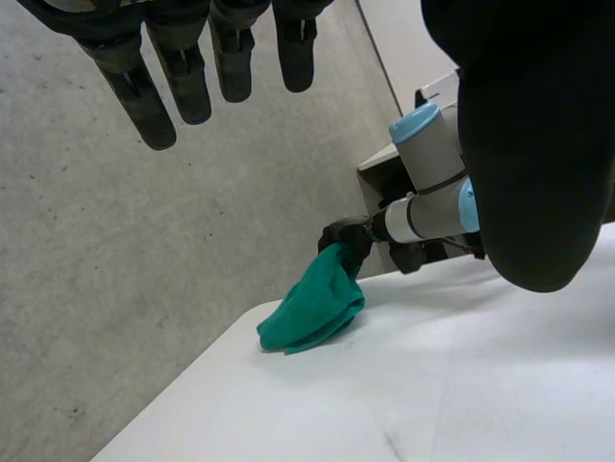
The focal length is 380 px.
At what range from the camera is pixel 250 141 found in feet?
3.760

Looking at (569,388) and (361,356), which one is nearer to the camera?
(569,388)

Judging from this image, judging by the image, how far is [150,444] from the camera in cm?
54.8

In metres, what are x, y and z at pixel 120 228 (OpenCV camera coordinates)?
(-0.366, -0.011, 0.732)

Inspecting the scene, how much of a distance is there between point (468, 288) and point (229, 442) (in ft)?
1.287

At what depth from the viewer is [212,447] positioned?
1.537ft

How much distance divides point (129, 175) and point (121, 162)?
3.1 centimetres

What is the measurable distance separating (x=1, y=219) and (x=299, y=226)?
2.613 feet

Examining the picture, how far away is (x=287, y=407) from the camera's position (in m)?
0.478

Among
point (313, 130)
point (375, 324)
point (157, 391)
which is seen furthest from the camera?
point (313, 130)

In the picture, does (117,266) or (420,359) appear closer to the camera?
(420,359)

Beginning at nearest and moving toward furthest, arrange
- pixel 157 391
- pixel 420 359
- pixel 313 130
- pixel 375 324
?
pixel 420 359 < pixel 375 324 < pixel 157 391 < pixel 313 130

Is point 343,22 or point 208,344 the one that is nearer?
point 208,344

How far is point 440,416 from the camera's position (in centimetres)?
36.0

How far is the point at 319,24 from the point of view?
1.855 m

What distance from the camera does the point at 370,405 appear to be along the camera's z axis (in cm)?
41.4

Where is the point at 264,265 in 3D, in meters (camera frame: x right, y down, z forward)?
(-0.121, 0.086, 1.050)

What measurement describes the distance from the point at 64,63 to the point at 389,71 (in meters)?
2.191

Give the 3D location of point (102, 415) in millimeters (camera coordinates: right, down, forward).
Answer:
(-342, 300, 619)

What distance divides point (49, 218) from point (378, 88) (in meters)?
2.127

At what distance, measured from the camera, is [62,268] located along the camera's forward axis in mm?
630

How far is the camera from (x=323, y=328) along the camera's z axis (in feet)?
1.946

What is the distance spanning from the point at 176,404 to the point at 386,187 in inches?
61.03
